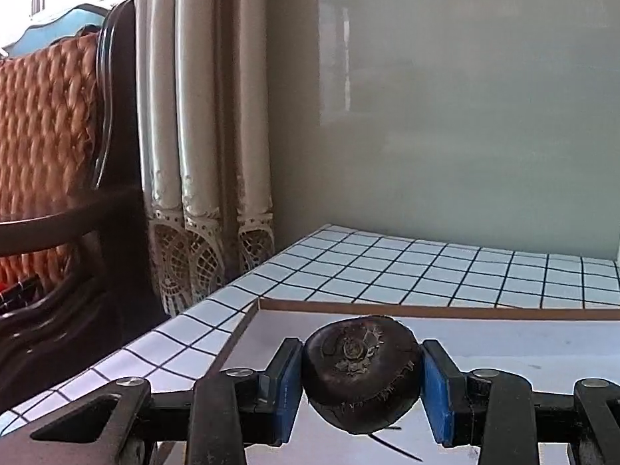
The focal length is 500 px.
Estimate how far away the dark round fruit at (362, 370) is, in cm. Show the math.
Actual size ≈ 3.2 cm
Edge pixels: (352, 319), (374, 431)
Size in pixels = √((374 − 352)² + (431 − 319)²) = 114 px
Depth = focal length × actual size / size in pixels = 500 × 3.2 / 114 = 14.0 cm
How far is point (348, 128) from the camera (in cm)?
73.8
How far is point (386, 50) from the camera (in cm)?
68.6
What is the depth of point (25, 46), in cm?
89.3
